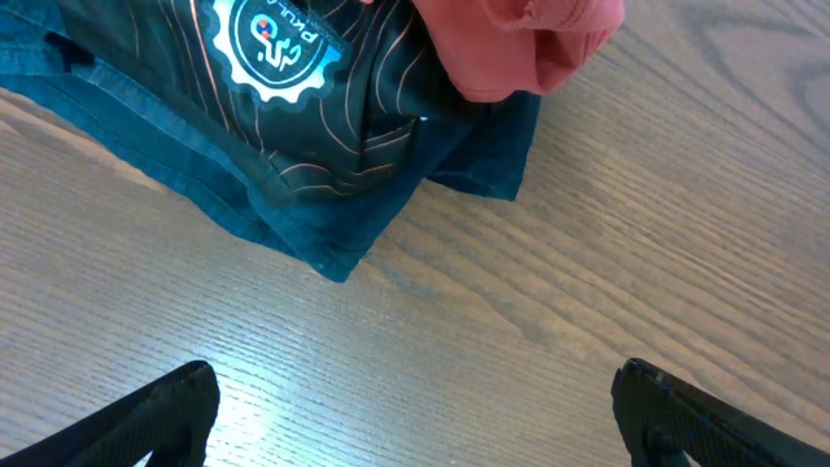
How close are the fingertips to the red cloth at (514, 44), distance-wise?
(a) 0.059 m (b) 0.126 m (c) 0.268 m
b
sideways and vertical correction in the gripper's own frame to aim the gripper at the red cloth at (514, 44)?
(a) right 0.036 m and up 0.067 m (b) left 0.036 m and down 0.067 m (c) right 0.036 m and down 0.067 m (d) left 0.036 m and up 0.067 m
a
